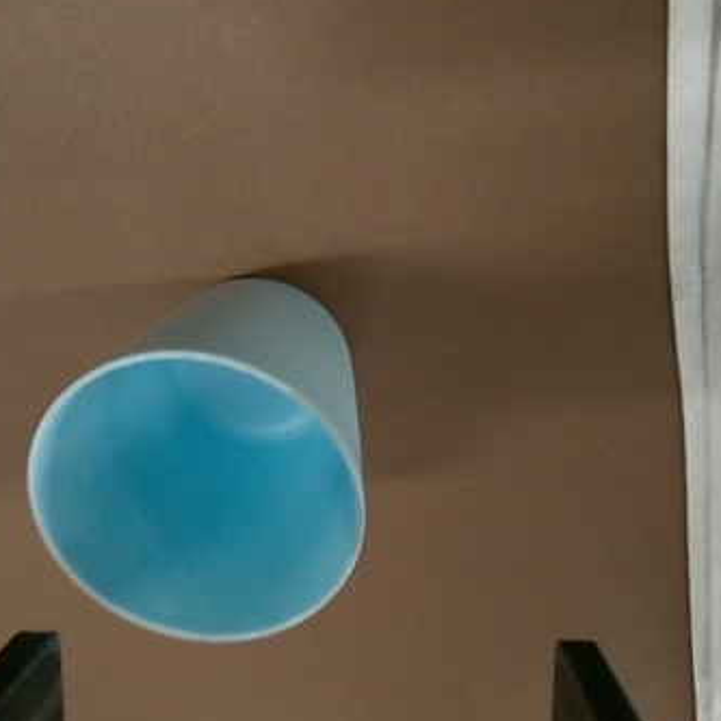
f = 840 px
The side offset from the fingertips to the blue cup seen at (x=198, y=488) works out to 4 centimetres left.
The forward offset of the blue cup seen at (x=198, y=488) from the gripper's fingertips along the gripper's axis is 9 centimetres.
